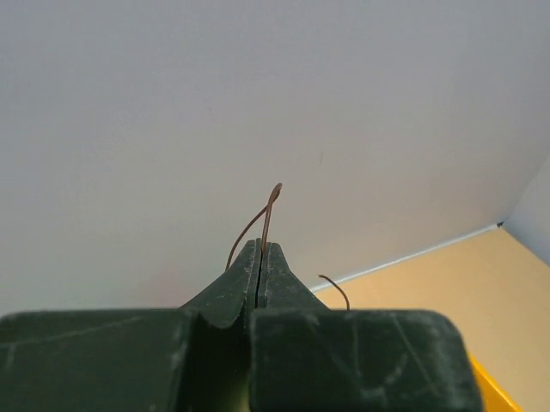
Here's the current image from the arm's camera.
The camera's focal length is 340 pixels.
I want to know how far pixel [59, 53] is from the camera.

Close to 11.1 inches.

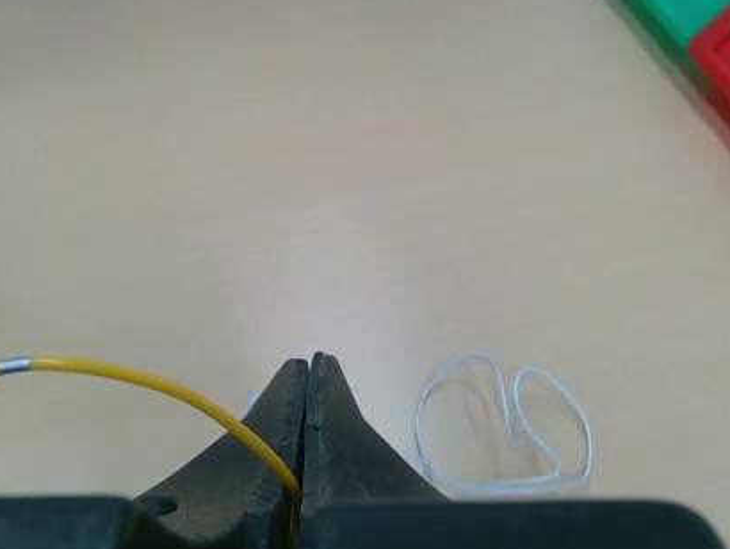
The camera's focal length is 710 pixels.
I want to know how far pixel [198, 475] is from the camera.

Close to 3.3 inches.

